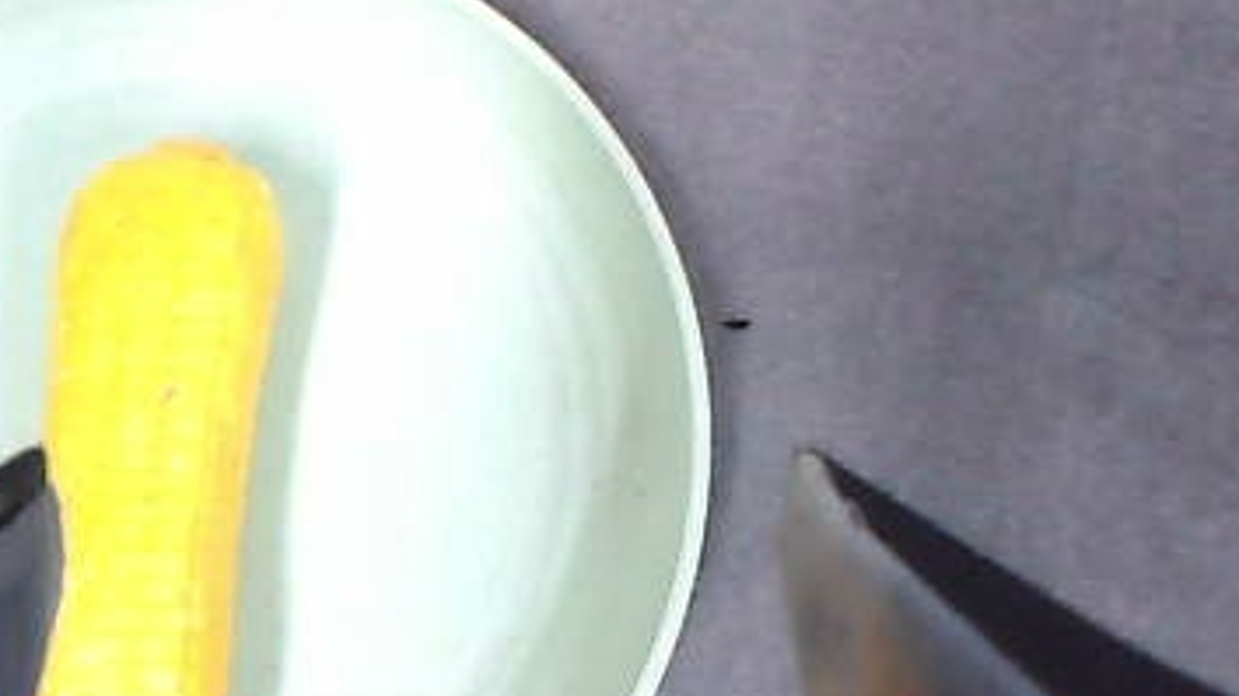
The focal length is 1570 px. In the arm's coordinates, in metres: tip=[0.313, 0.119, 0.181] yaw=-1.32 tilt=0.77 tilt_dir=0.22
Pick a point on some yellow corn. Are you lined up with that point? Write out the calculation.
Yellow corn: pixel (145, 515)
Going straight down, the gripper lands at: (387, 681)
Gap right in the picture ≈ -0.041 m
Gap up in the picture ≈ 0.022 m
Picture right, in the arm's axes = (cos(yaw), sin(yaw)) = (cos(-1.32), sin(-1.32)) = (0.248, -0.969)
Picture up, in the arm's axes = (-sin(yaw), cos(yaw)) = (0.969, 0.248)
Move = gap right × picture right + gap up × picture up = -0.041 × (0.248, -0.969) + 0.022 × (0.969, 0.248) = (0.011, 0.045) m
Goal = tip + move = (0.313, 0.119) + (0.011, 0.045) = (0.324, 0.164) m
Length of the move = √(0.011² + 0.045²) = 0.046 m
Lined up (within 0.02 m)? 0.046 ≥ 0.02, so no
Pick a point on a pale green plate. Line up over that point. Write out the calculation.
Pale green plate: pixel (470, 292)
Going straight down, the gripper lands at: (387, 681)
Gap right in the picture ≈ 0.015 m
Gap up in the picture ≈ 0.072 m
Picture right, in the arm's axes = (cos(yaw), sin(yaw)) = (cos(-1.32), sin(-1.32)) = (0.248, -0.969)
Picture up, in the arm's axes = (-sin(yaw), cos(yaw)) = (0.969, 0.248)
Move = gap right × picture right + gap up × picture up = 0.015 × (0.248, -0.969) + 0.072 × (0.969, 0.248) = (0.073, 0.003) m
Goal = tip + move = (0.313, 0.119) + (0.073, 0.003) = (0.386, 0.122) m
Length of the move = √(0.073² + 0.003²) = 0.073 m
Already lined up (within 0.02 m)? 0.073 ≥ 0.02, so no
